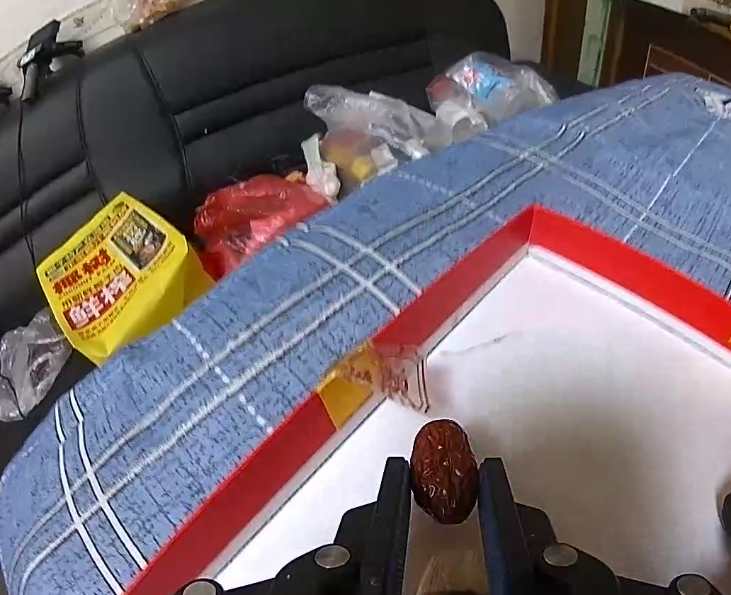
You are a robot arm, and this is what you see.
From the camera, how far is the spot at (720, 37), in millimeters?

554 millimeters

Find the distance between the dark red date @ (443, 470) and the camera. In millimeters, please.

109 millimeters

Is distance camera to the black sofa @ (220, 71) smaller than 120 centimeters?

Yes

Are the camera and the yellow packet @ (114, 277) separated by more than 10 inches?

Yes

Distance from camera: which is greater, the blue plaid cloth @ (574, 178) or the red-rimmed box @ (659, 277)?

The blue plaid cloth

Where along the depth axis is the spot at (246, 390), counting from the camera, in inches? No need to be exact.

6 inches

